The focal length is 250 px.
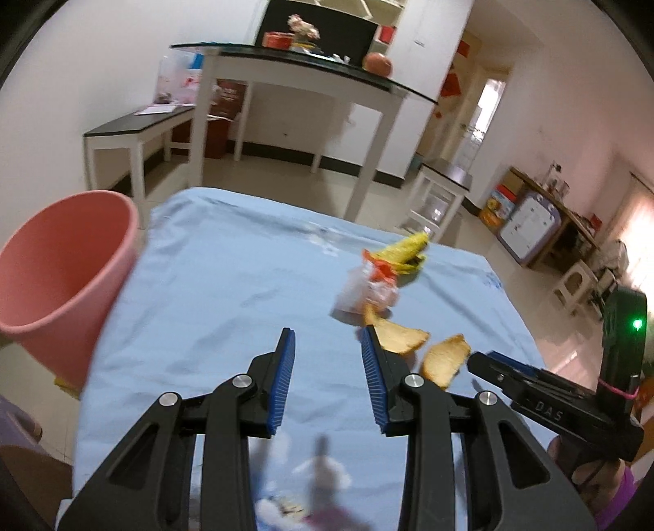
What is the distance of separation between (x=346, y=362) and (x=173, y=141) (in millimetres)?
1945

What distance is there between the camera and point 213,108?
1338 millimetres

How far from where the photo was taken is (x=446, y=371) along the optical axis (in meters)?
0.200

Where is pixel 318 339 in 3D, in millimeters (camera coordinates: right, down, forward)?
(-8, 61, 214)

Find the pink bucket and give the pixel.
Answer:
(61, 278)

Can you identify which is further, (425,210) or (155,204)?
(425,210)

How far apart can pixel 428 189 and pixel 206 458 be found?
8.195 feet

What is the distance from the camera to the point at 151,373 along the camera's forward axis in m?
0.137

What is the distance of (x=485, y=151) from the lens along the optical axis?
7.311 ft

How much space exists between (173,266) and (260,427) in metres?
0.206

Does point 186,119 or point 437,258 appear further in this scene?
point 186,119

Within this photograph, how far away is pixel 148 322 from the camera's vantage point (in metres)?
0.164

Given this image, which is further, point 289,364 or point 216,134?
point 216,134

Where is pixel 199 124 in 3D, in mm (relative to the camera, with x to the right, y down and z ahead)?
(-407, -459, 625)

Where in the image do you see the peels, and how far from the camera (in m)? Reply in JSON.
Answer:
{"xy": [398, 336], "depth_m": 0.215}

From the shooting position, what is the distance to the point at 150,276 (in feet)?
0.636

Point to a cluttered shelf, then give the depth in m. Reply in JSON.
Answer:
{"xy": [531, 220], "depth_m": 1.817}

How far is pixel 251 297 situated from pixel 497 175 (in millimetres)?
2904

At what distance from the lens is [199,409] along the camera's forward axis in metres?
0.066

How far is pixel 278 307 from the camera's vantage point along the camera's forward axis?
226mm
